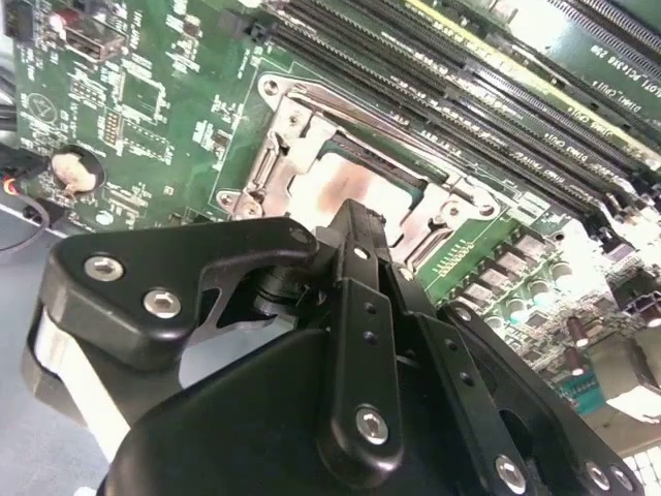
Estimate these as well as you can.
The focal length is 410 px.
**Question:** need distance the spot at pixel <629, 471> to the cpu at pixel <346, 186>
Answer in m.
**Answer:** Around 0.117 m, point to point.

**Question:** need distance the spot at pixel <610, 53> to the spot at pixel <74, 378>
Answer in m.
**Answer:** Around 0.161 m, point to point.

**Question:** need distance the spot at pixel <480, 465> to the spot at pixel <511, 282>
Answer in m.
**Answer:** Around 0.131 m, point to point.

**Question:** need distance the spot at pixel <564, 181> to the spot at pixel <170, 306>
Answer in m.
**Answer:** Around 0.140 m, point to point.

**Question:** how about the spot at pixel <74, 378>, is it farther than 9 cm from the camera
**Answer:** nope

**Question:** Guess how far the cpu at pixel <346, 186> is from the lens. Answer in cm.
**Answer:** The camera is 15.9 cm from the cpu at pixel <346, 186>.

